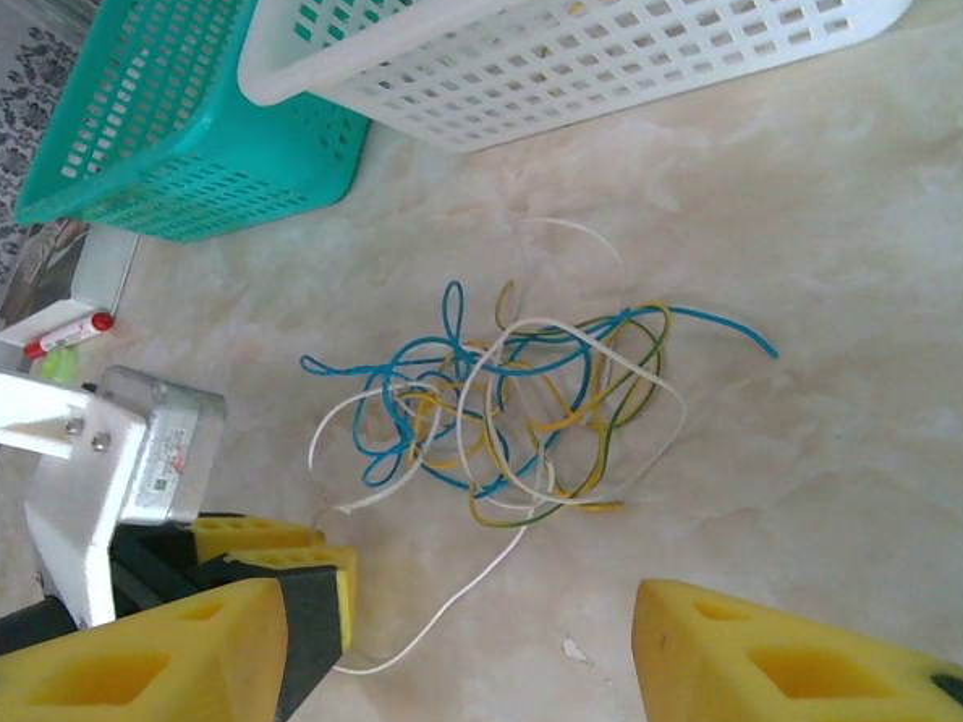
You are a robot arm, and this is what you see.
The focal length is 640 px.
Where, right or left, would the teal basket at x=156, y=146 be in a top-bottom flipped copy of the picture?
Left.

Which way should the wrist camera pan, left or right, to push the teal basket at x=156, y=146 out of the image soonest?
Right.

